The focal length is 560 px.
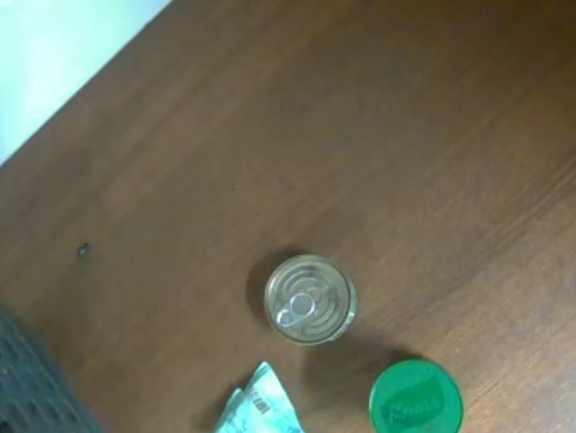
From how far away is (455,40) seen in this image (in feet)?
1.708

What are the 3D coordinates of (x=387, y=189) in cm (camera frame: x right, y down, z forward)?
(9.0, -2.4, 50.4)

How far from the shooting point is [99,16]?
1.845 feet

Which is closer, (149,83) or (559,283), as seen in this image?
(559,283)

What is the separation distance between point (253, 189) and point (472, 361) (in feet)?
0.828

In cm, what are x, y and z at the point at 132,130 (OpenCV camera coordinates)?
(-16.1, -8.8, 58.5)

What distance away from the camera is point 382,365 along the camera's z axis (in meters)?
0.469

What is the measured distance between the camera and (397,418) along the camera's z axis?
37.9 cm

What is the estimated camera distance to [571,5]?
1.642ft

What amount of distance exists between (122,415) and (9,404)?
0.405ft

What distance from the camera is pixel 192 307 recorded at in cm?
52.4

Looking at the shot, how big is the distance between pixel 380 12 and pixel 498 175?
0.648 feet

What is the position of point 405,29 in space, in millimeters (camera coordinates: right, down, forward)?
(113, -177, 536)

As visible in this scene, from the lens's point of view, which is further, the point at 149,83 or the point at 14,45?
the point at 149,83

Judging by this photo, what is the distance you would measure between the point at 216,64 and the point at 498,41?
27.5cm

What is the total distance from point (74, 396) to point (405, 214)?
0.353 m

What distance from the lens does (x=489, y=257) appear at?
0.468m

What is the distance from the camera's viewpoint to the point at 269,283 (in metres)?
0.478

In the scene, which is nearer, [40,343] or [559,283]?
[559,283]

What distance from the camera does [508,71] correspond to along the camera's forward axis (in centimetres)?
50.1

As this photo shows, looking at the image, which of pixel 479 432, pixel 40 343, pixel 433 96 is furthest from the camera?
pixel 40 343

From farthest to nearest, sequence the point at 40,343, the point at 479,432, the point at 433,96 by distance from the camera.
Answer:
the point at 40,343
the point at 433,96
the point at 479,432

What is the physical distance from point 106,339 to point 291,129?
0.271 metres
